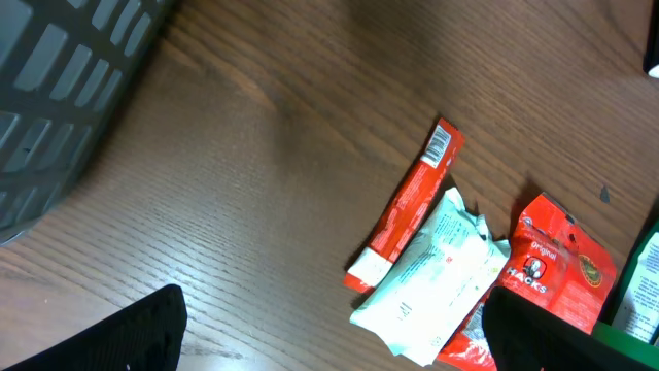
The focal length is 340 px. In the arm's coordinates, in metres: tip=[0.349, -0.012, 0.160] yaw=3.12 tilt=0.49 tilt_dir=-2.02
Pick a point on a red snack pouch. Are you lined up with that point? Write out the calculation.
Red snack pouch: at (396, 227)
Going straight down, the gripper lands at: (283, 225)
Offset right in the picture ~ 0.090 m
Offset up in the picture ~ -0.001 m
Picture right, in the arm's axes = (cos(yaw), sin(yaw)) = (cos(3.12), sin(3.12)) = (-1.000, 0.022)
Picture up, in the arm's axes = (-sin(yaw), cos(yaw)) = (-0.022, -1.000)
Move = offset right * picture right + offset up * picture up = 0.090 * (-1.000, 0.022) + (-0.001) * (-0.022, -1.000) = (-0.090, 0.003) m
Goal = tip + move = (0.349, -0.012) + (-0.090, 0.003) = (0.259, -0.009) m
Length of the move = sqrt((-0.090)**2 + 0.003**2) = 0.090 m
Lined up (within 0.02 m)? 0.090 >= 0.02, so no
